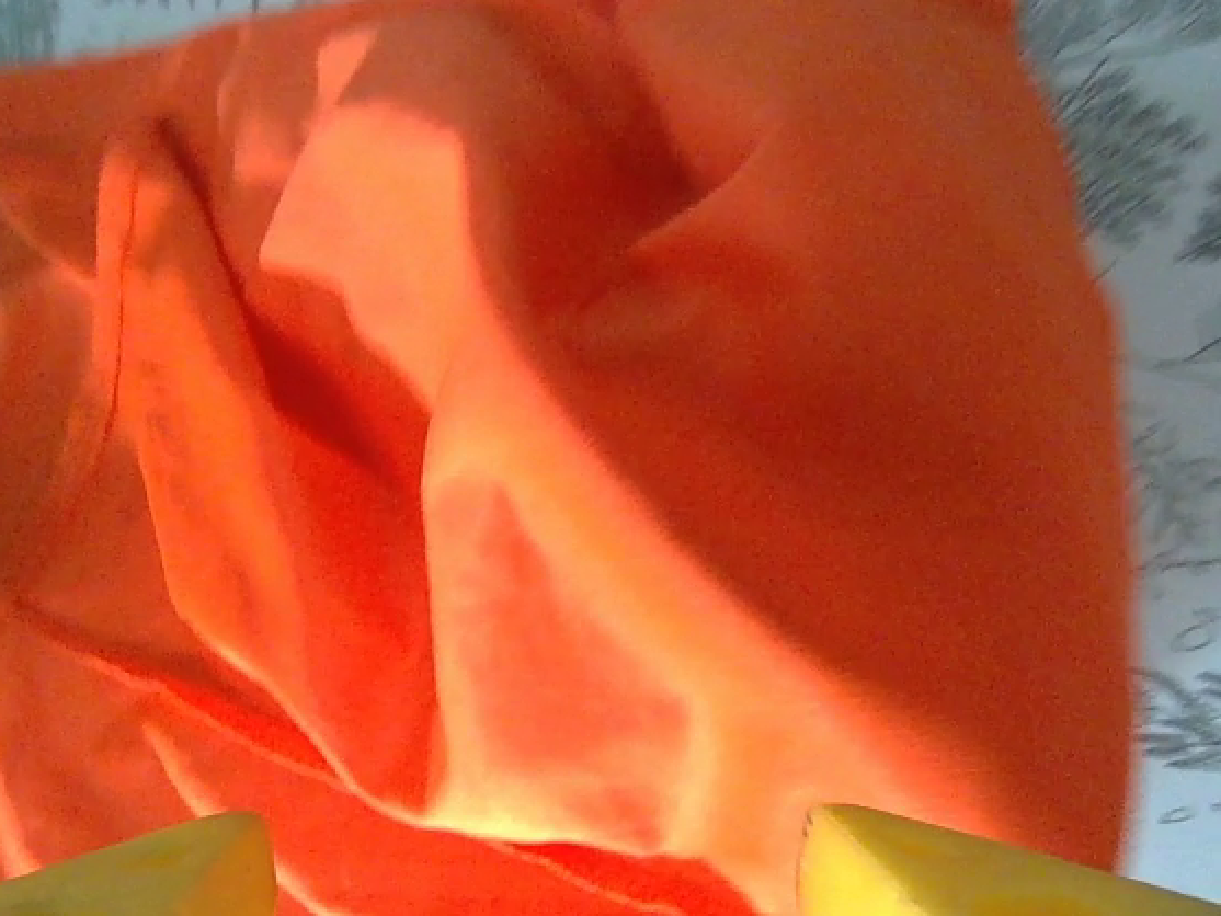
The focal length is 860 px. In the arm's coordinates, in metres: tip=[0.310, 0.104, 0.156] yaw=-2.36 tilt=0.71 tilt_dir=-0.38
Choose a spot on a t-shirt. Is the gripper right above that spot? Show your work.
T-shirt: at (522, 448)
Going straight down, the gripper lands at: (662, 785)
Error right in the picture ≈ -0.015 m
Error up in the picture ≈ 0.059 m
Picture right, in the arm's axes = (cos(yaw), sin(yaw)) = (cos(-2.36), sin(-2.36)) = (-0.710, -0.704)
Picture up, in the arm's axes = (-sin(yaw), cos(yaw)) = (0.704, -0.710)
Move = error right · picture right + error up · picture up = -0.015 · (-0.710, -0.704) + 0.059 · (0.704, -0.710) = (0.052, -0.031) m
New position = tip + move = (0.310, 0.104) + (0.052, -0.031) = (0.362, 0.073) m
Length of the move = √(0.052² + (-0.031)²) = 0.061 m
Lined up (within 0.02 m)? 0.061 ≥ 0.02, so no
